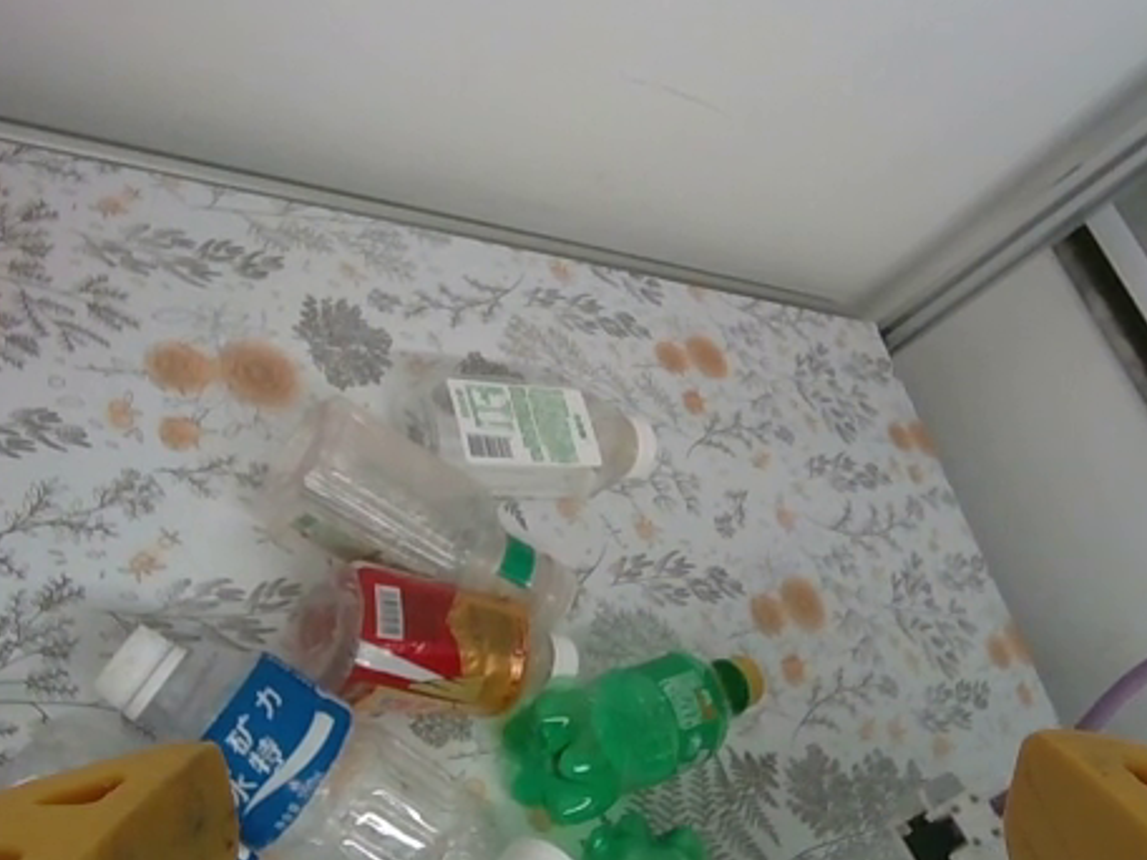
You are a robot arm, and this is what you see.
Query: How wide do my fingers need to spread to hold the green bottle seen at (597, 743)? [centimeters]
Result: A gripper closing on the green bottle seen at (597, 743) needs an opening of about 5.6 cm.
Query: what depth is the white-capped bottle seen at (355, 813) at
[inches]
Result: The range from the camera to the white-capped bottle seen at (355, 813) is 14.7 in.
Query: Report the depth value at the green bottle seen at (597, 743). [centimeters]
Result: From where the picture was taken, the green bottle seen at (597, 743) is about 45.7 cm away.
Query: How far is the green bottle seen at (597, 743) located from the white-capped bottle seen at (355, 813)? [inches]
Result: The vector from the green bottle seen at (597, 743) to the white-capped bottle seen at (355, 813) has a length of 4.9 in.
